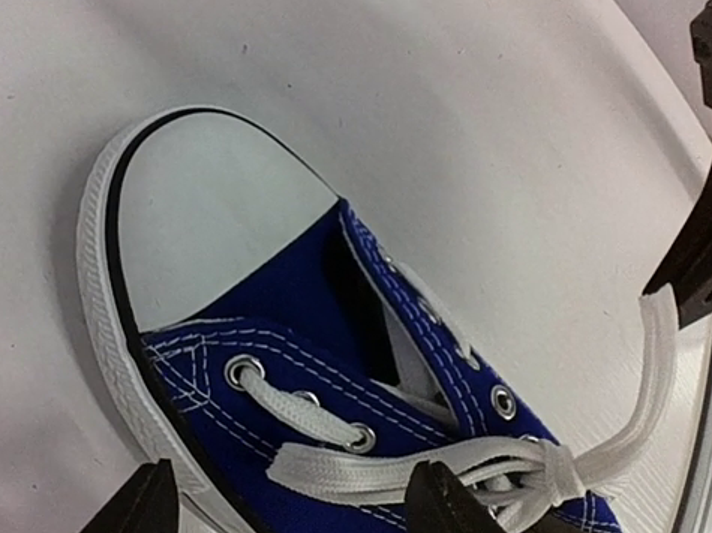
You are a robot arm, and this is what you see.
- more distant of the spot at pixel (559,475) / the spot at pixel (173,487): spot at pixel (559,475)
- farther from camera (the spot at pixel (173,493) vs the spot at pixel (147,449)): spot at pixel (147,449)
- farther from camera (the spot at pixel (341,62) vs the spot at pixel (21,490)): spot at pixel (341,62)
- measured depth of the spot at pixel (252,394) (millimeters): 115
